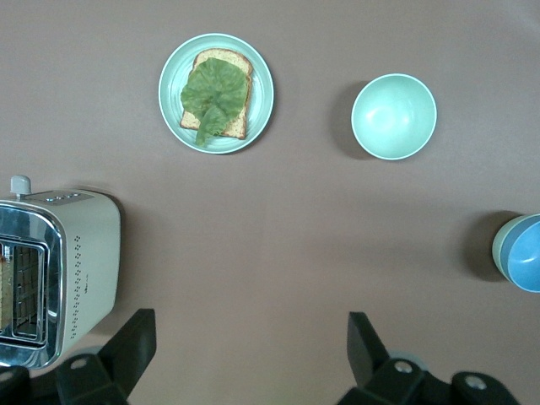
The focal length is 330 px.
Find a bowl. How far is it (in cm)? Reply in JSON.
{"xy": [394, 110], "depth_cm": 56.1}
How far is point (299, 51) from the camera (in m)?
0.56
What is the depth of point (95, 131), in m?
0.60
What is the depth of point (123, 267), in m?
0.64
